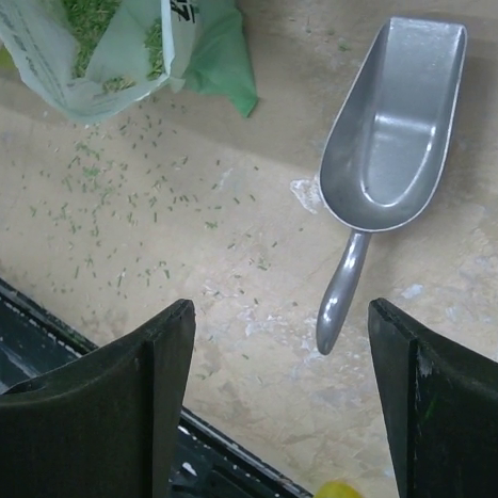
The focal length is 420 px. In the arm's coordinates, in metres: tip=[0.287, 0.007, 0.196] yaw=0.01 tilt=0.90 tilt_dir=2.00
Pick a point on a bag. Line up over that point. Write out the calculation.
Bag: pixel (93, 55)
Going straight down, the gripper lands at: (397, 261)
Error right in the image ≈ -0.218 m
Error up in the image ≈ 0.159 m
Image right, in the arm's axes = (cos(yaw), sin(yaw)) = (cos(0.01), sin(0.01)) = (1.000, 0.010)
Image up, in the arm's axes = (-sin(yaw), cos(yaw)) = (-0.010, 1.000)
Move = error right × image right + error up × image up = -0.218 × (1.000, 0.010) + 0.159 × (-0.010, 1.000) = (-0.220, 0.157) m
New position = tip + move = (0.287, 0.007) + (-0.220, 0.157) = (0.067, 0.164) m
Distance to move = √((-0.220)² + 0.157²) = 0.270 m
Already lined up (within 0.02 m)? 0.270 ≥ 0.02, so no
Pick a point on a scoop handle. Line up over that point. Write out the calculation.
Scoop handle: pixel (342, 287)
Going straight down, the gripper lands at: (397, 261)
Error right in the image ≈ -0.028 m
Error up in the image ≈ -0.016 m
Image right, in the arm's axes = (cos(yaw), sin(yaw)) = (cos(0.01), sin(0.01)) = (1.000, 0.010)
Image up, in the arm's axes = (-sin(yaw), cos(yaw)) = (-0.010, 1.000)
Move = error right × image right + error up × image up = -0.028 × (1.000, 0.010) + (-0.016) × (-0.010, 1.000) = (-0.028, -0.016) m
New position = tip + move = (0.287, 0.007) + (-0.028, -0.016) = (0.259, -0.009) m
Distance to move = √((-0.028)² + (-0.016)²) = 0.032 m
Already lined up (within 0.02 m)? 0.032 ≥ 0.02, so no
